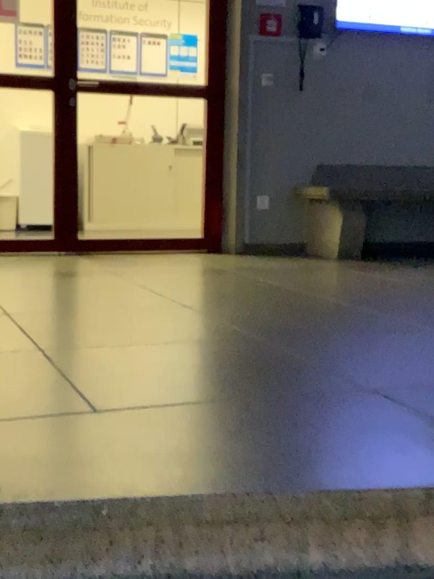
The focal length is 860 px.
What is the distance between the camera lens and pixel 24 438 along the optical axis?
5.73 feet

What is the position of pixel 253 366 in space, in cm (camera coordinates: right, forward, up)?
(10, 246, -22)

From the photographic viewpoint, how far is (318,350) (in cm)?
269

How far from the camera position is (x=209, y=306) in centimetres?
352

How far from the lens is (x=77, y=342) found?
8.93ft

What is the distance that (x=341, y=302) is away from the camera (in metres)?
3.67

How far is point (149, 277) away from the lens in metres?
4.47

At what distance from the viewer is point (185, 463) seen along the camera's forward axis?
1641mm

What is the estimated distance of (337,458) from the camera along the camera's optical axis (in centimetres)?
169

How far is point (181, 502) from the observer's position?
149cm
